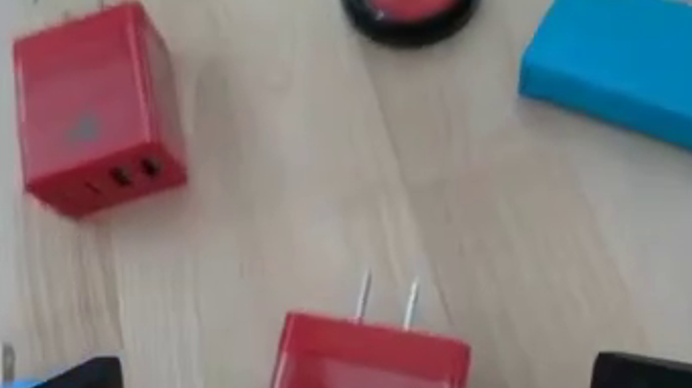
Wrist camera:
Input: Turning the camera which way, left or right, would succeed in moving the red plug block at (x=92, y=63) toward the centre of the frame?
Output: Left
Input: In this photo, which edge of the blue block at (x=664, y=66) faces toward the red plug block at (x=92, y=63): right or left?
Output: Left
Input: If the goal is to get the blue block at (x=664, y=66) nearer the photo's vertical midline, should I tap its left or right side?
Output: Right
